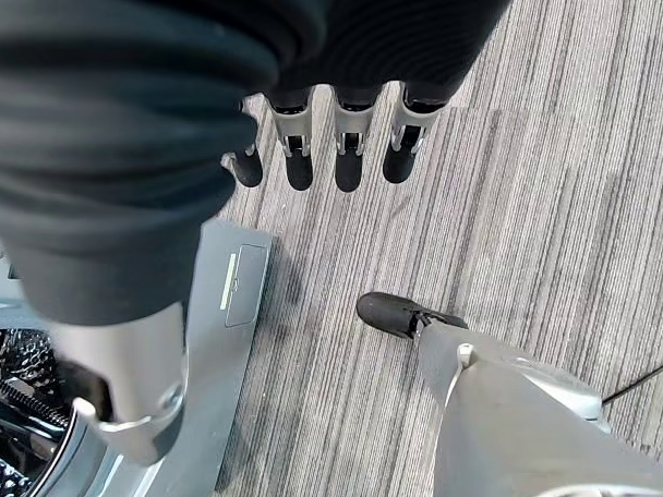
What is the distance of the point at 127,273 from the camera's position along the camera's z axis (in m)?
0.09

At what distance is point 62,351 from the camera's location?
0.337 feet

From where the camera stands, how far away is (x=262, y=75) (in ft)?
0.27

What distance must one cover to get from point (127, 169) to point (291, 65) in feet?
0.21

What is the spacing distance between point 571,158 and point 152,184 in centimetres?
64.7

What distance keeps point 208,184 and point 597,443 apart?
0.14 m

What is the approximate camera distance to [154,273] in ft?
0.30

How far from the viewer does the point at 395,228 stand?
608mm

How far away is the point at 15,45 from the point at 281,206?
0.62m

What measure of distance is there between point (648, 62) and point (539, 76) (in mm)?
154

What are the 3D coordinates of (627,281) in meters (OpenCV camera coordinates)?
(0.438, 0.050, 0.523)

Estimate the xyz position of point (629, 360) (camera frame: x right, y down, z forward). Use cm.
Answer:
(43.9, 16.5, 51.4)

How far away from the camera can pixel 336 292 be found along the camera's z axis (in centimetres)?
62.2

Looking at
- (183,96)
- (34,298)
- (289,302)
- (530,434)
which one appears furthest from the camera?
(289,302)

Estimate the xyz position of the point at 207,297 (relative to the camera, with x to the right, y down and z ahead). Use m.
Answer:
(-0.170, 0.067, 0.465)

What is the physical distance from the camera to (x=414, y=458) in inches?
22.15

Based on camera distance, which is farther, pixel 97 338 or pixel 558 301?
pixel 558 301

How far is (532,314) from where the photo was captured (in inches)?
21.50

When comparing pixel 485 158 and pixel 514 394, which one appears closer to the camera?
pixel 514 394

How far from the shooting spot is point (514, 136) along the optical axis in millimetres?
579

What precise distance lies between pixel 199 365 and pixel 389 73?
46.4cm

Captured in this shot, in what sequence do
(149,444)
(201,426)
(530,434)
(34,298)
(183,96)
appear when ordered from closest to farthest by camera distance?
(183,96) < (34,298) < (530,434) < (149,444) < (201,426)

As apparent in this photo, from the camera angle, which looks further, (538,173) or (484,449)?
(538,173)
